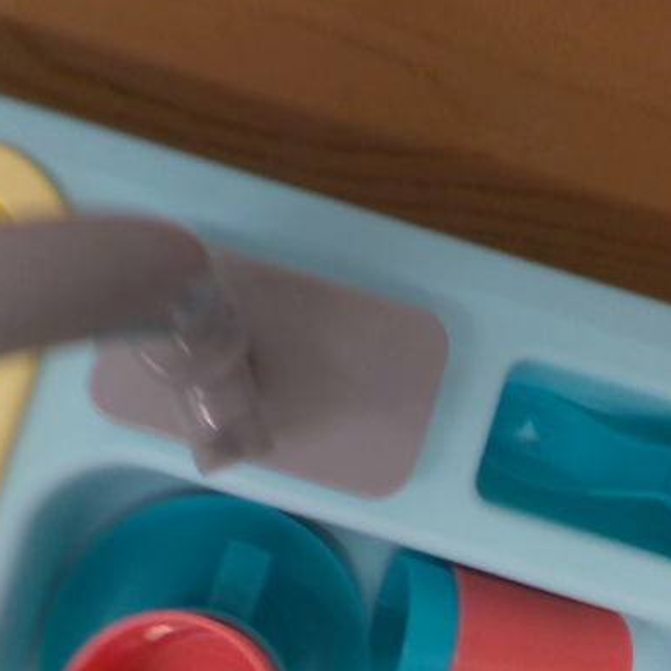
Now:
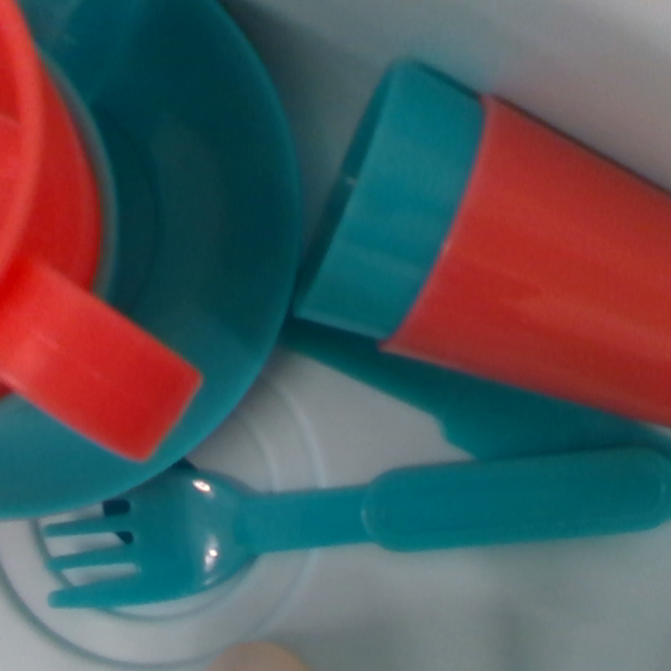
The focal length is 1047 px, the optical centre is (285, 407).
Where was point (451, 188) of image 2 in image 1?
[451, 631]
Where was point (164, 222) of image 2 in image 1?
[294, 643]
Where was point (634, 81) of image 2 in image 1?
[532, 576]
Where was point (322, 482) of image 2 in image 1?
out of view
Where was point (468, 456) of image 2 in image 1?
out of view
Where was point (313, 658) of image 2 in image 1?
out of view
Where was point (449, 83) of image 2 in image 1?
[438, 562]
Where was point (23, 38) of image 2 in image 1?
[270, 668]
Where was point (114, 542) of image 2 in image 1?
out of view
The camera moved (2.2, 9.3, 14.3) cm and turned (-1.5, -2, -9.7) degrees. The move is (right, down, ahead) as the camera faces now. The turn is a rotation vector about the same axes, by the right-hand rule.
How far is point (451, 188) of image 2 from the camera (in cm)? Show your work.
Match in image 1: (451, 631)
Lens distortion: small
Without the rotation = (451, 631) rotated by (1.5, 2, 9.7) degrees = (450, 632)
Disparity in y = 632 - 188 = 444 px
Pixels from centre = 632 - 407 = 225 px
Depth = (focal length * move down - pixels from centre * move ahead) / disparity = (1047 * 9.3 - 225 * 14.3) / 444 = (9737.1 - 3217.5) / 444 = 6519.6 / 444 = 14.7 cm
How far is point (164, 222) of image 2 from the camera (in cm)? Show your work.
Match in image 1: (294, 643)
Lens distortion: small
Without the rotation = (294, 643) rotated by (1.5, 2, 9.7) degrees = (293, 616)
Disparity in y = 616 - 222 = 394 px
Pixels from centre = 616 - 407 = 209 px
Depth = (focal length * move down - pixels from centre * move ahead) / disparity = (1047 * 9.3 - 209 * 14.3) / 394 = (9737.1 - 2988.7) / 394 = 6748.4 / 394 = 17.1 cm
